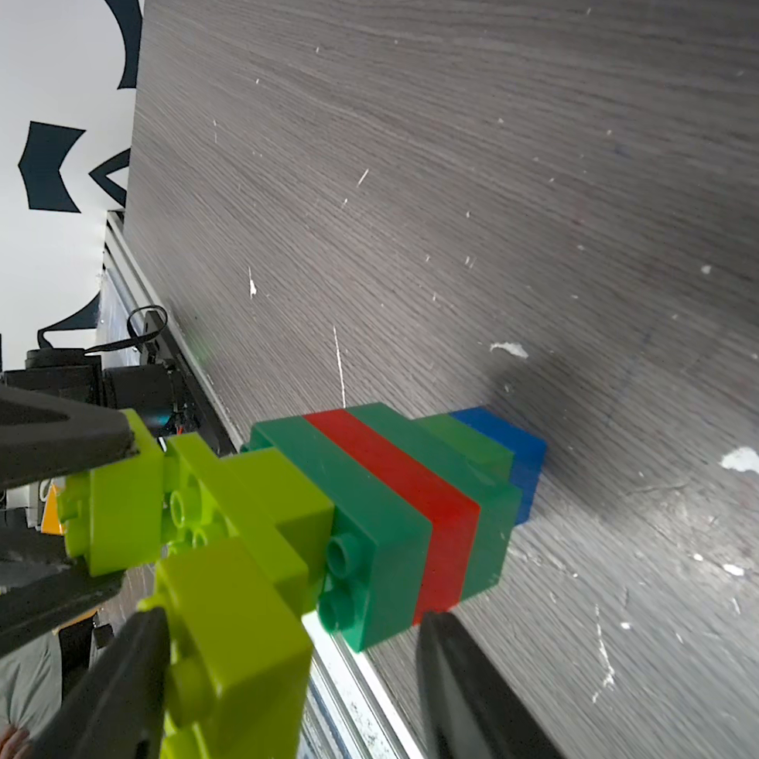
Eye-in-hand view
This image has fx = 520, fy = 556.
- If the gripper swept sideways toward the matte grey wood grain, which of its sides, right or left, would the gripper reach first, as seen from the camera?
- Left
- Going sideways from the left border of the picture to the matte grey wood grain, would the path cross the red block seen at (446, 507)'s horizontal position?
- Yes
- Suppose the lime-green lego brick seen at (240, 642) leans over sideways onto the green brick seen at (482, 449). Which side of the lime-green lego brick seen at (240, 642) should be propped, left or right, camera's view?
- Right
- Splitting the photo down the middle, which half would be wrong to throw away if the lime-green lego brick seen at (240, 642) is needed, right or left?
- Left
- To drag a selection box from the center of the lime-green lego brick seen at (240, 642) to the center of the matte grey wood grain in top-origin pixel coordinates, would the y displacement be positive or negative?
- Negative
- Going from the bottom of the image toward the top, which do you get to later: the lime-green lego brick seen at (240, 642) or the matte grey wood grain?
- The matte grey wood grain
